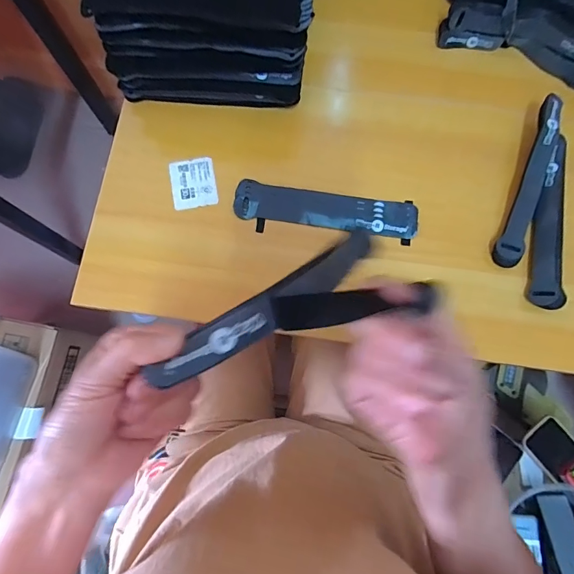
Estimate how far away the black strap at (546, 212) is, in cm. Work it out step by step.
Edge pixels: (559, 134), (559, 308)
Real size ≈ 18.9 cm
Apparent size = 308 - 134 = 174 px
Focal length ≈ 400 px
Distance = focal length · real size / apparent size = 400 · 18.9 / 174 = 43.4 cm
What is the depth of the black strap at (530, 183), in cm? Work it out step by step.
Edge pixels: (560, 99), (502, 268)
Real size ≈ 19.6 cm
Apparent size = √((560 - 502)² + (268 - 99)²) = 179 px
Distance = focal length · real size / apparent size = 400 · 19.6 / 179 = 43.8 cm
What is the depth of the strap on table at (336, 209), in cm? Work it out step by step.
Edge pixels: (232, 204), (417, 229)
Real size ≈ 20.7 cm
Apparent size = √((417 - 232)² + (229 - 204)²) = 187 px
Distance = focal length · real size / apparent size = 400 · 20.7 / 187 = 44.3 cm
